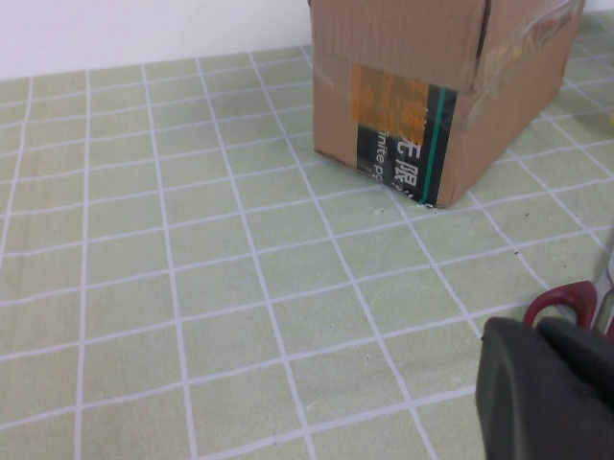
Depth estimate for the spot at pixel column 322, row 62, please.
35.6 centimetres

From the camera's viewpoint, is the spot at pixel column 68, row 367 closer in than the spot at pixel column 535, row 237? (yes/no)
yes

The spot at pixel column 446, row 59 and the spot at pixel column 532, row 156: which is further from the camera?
the spot at pixel column 532, row 156

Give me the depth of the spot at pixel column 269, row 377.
27.6 centimetres

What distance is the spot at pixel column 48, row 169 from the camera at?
41.5 centimetres

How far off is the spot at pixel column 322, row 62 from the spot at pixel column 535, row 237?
16.4 centimetres

